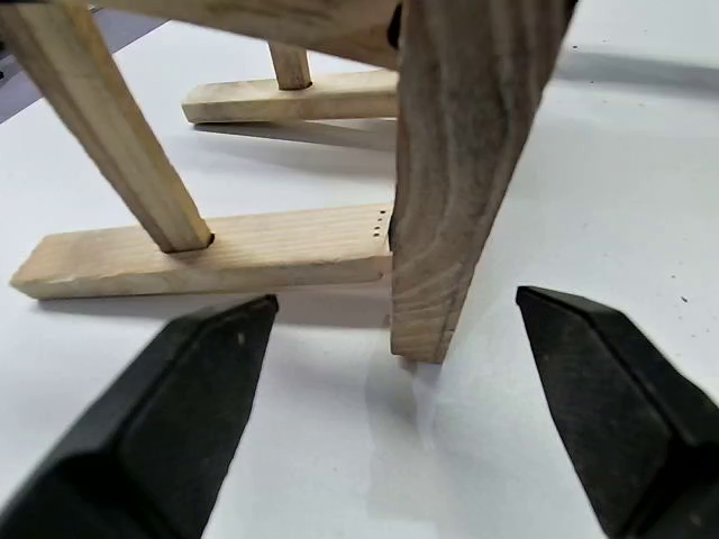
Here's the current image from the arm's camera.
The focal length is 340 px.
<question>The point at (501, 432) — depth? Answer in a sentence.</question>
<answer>The range from the camera to the point at (501, 432) is 12.3 centimeters.</answer>
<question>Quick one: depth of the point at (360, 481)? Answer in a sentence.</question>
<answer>The point at (360, 481) appears at a camera distance of 11.8 centimeters.</answer>
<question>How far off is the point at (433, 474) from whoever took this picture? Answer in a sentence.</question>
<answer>The point at (433, 474) lies at roughly 11.7 centimeters from the camera.</answer>
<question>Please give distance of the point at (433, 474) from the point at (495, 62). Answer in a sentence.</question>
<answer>The segment joining the point at (433, 474) and the point at (495, 62) has a length of 11.9 centimeters.</answer>
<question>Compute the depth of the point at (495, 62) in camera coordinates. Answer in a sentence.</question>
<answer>The point at (495, 62) appears at a camera distance of 6.0 centimeters.</answer>
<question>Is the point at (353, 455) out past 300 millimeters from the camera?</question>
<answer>Nope</answer>
